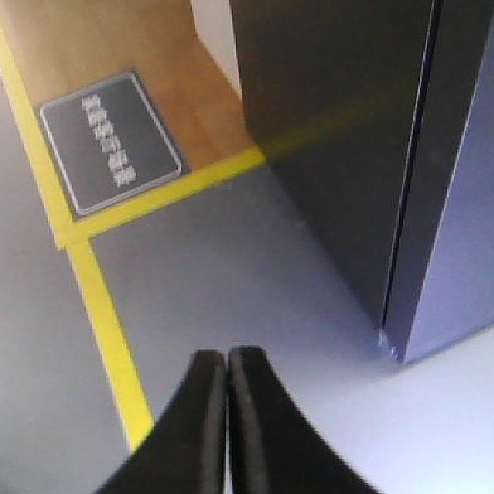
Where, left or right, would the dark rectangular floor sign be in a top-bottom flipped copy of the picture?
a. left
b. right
a
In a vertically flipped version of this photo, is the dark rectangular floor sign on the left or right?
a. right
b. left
b
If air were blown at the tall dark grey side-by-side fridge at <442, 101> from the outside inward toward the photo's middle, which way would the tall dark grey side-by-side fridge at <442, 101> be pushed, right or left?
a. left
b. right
a
